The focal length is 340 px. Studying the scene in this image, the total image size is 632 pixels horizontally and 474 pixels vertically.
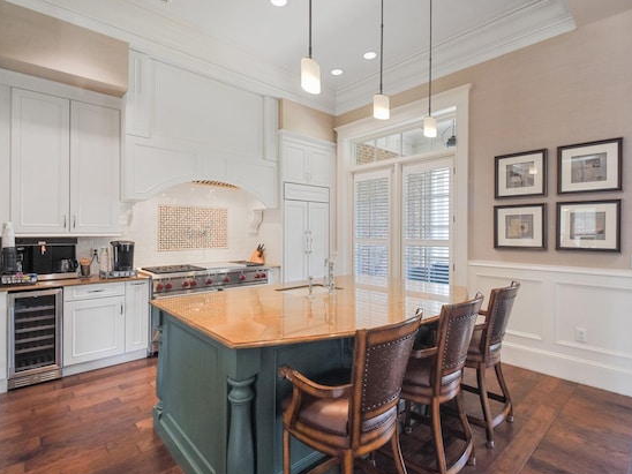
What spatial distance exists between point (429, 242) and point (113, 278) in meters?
3.58

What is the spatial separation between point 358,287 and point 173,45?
10.5 feet

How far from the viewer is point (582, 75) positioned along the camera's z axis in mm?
3128

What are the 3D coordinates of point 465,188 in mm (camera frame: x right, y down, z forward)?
(1674, -543, 3857)

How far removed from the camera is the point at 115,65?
10.8 feet

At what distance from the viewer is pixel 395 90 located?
4547mm

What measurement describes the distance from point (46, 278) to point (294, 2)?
11.6ft

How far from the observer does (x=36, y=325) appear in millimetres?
2936

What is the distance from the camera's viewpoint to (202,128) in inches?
157

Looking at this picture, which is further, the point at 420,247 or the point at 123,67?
the point at 420,247

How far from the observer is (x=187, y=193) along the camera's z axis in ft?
14.5

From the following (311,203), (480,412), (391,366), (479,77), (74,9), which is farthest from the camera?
(311,203)

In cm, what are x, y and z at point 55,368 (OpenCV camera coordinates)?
(-233, 118, 302)

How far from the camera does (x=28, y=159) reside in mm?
3109

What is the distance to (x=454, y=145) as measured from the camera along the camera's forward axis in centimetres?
398

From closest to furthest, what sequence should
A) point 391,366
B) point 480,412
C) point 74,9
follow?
point 391,366 → point 480,412 → point 74,9

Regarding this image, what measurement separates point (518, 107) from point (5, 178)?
4.92 meters

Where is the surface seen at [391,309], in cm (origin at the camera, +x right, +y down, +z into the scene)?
(45, 44, 206)

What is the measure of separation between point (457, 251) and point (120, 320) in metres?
3.68

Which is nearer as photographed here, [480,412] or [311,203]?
[480,412]

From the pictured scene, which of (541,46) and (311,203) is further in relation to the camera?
(311,203)

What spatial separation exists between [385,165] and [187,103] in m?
2.65

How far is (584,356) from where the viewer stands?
313 cm
